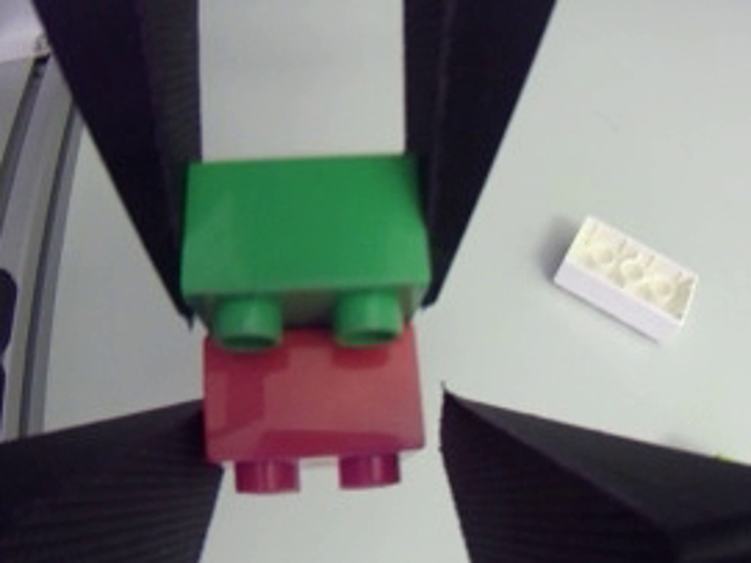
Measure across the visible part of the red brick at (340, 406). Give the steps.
Real span ~ 3.1 cm
Edge pixels: (202, 414), (420, 402)
Span in pixels = sqrt((420 - 202)**2 + (414 - 402)**2) = 218 px
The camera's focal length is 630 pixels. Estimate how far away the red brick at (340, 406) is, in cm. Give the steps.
Depth = focal length * real span / span in pixels = 630 * 3.1 / 218 = 9.0 cm
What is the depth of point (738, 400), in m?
0.252
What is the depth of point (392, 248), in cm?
7.9
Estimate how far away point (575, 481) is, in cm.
7.2
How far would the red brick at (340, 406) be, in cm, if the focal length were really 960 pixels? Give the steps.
Depth = focal length * real span / span in pixels = 960 * 3.1 / 218 = 13.7 cm
